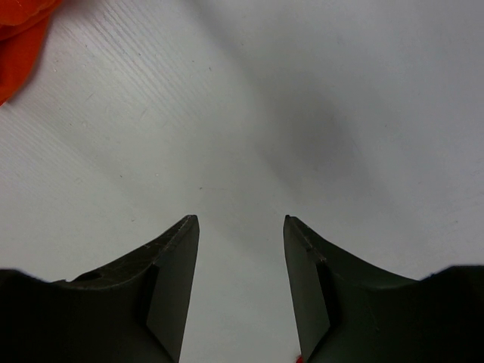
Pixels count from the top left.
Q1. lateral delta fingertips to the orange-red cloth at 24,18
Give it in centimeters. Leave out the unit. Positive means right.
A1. -11.7

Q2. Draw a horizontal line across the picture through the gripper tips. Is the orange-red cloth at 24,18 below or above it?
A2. above

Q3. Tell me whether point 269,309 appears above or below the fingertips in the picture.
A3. below

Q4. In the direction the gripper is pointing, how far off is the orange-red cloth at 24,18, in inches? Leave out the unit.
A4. 3.5

